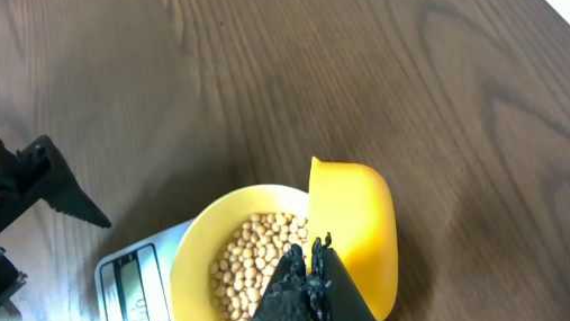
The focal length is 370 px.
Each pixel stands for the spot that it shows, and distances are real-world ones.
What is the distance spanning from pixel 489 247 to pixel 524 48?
0.195m

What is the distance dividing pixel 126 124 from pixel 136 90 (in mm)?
41

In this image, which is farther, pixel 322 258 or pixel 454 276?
pixel 454 276

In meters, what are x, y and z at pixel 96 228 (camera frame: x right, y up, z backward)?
(-0.179, -0.064, -0.352)

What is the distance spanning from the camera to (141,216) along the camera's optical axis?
1.140 ft

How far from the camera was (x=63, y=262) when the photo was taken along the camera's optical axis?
1.134 ft

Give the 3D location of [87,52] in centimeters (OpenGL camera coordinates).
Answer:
(-23.3, 12.8, -43.3)

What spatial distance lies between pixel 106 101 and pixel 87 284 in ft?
0.617

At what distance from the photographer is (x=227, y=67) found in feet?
1.277

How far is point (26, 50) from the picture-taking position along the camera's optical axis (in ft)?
1.484

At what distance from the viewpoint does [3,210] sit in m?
0.213

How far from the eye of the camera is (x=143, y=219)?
1.135 ft

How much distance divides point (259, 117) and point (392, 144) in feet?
0.429

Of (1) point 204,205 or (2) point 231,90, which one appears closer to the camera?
(1) point 204,205

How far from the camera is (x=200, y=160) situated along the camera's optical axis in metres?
0.356

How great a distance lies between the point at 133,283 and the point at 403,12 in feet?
1.195

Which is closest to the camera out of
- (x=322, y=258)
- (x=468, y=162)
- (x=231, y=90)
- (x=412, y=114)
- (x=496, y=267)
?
(x=322, y=258)

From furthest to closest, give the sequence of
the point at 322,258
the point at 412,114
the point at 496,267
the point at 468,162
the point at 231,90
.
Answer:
the point at 231,90, the point at 412,114, the point at 468,162, the point at 496,267, the point at 322,258

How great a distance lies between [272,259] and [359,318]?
0.203 metres

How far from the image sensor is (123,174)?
36.7 centimetres

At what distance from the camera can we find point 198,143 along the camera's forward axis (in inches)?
14.30

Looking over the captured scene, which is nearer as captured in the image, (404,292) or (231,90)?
(404,292)

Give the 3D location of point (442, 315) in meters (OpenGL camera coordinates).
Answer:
(0.120, -0.118, -0.275)
